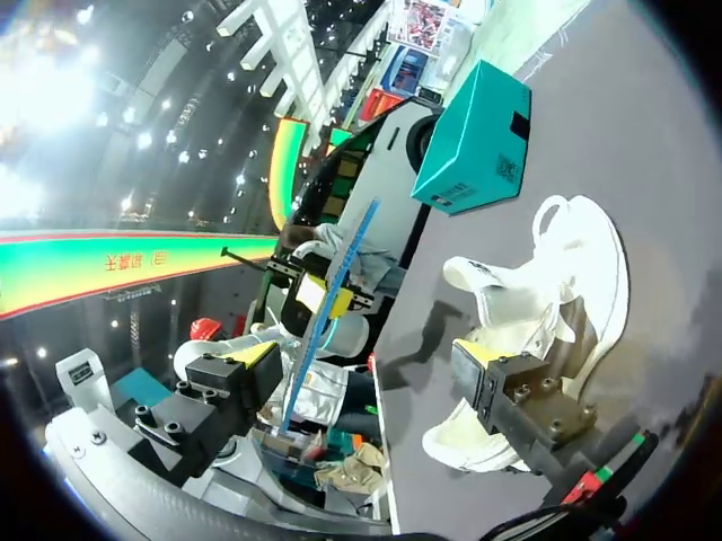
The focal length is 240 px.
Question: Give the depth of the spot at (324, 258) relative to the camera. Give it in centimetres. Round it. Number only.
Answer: 31

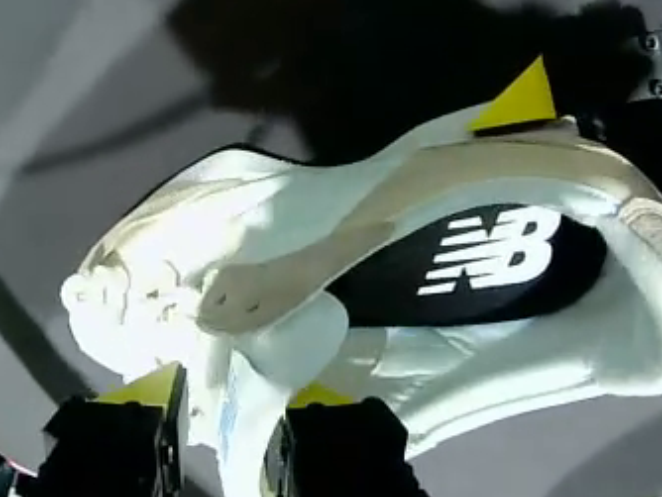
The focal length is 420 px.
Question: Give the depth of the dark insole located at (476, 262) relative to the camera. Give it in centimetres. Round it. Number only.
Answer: 15

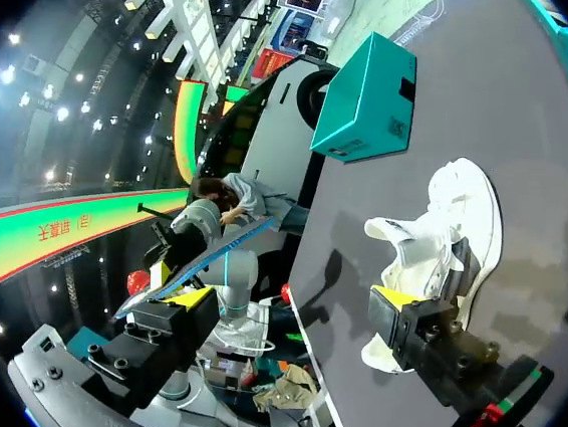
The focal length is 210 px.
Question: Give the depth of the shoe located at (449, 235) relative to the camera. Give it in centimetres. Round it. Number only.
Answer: 16

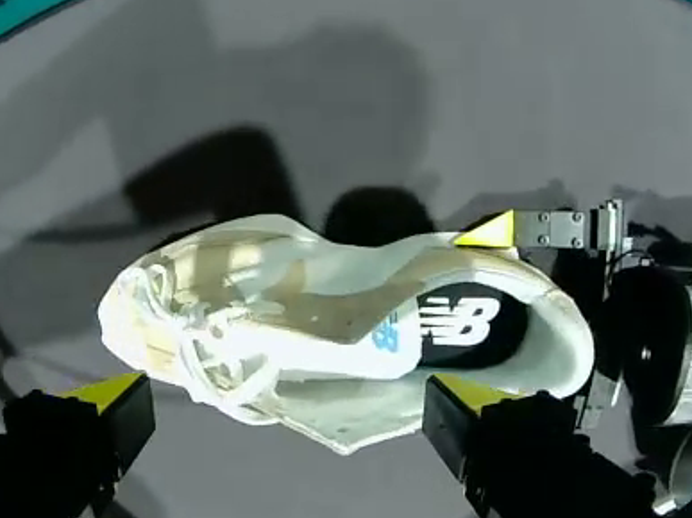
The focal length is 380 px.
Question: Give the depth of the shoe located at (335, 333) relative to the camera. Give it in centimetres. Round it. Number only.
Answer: 15

